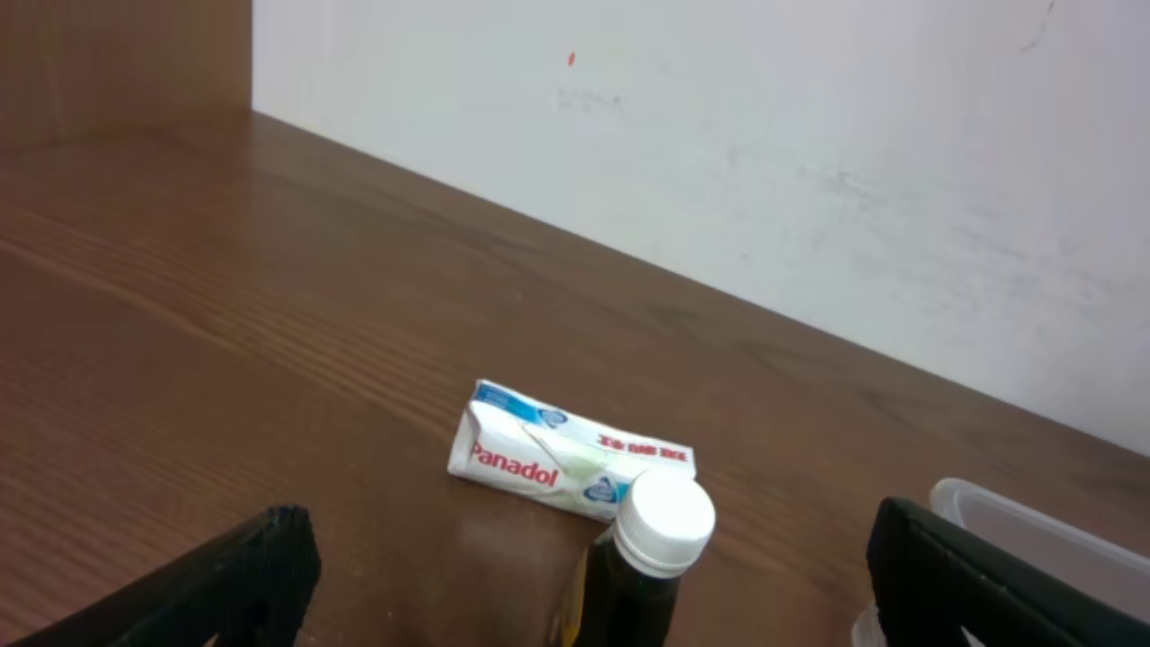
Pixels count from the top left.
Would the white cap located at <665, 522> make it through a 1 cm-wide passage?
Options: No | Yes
No
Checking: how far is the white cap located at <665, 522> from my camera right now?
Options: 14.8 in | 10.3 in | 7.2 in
7.2 in
